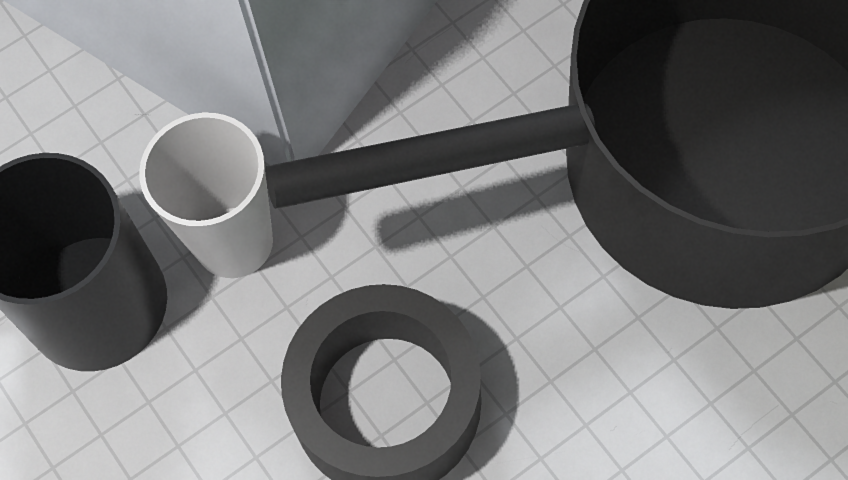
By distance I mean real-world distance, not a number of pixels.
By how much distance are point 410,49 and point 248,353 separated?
21.9 cm

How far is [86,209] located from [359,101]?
0.18 m

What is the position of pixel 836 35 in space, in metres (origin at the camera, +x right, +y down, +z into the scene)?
(0.248, -0.123, 0.851)

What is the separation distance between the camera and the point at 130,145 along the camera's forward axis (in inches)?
34.38

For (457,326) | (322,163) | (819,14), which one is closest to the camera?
(322,163)

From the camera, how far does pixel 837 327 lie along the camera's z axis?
0.81m

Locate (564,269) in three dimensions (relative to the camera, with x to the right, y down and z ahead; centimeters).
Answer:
(8.2, 1.7, 83.0)

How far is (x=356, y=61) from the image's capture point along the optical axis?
0.84 m

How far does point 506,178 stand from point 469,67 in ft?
0.26

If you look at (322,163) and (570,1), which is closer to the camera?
(322,163)

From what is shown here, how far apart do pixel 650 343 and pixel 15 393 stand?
1.200ft

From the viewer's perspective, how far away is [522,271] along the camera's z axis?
32.69 inches

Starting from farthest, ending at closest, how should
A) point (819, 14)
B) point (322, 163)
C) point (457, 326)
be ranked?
point (819, 14)
point (457, 326)
point (322, 163)

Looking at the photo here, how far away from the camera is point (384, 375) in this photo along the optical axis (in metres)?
0.81

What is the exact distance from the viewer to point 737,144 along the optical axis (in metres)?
0.85

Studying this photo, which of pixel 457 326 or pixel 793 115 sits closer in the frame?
pixel 457 326

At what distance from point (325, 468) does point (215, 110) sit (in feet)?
0.74

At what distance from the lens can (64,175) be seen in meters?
0.76

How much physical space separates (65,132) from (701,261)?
39.8 cm

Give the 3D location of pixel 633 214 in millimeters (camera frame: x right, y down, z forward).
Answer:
(111, -14, 752)

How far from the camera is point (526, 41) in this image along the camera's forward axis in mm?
889

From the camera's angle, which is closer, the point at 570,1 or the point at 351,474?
the point at 351,474

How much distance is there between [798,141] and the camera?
85.0cm
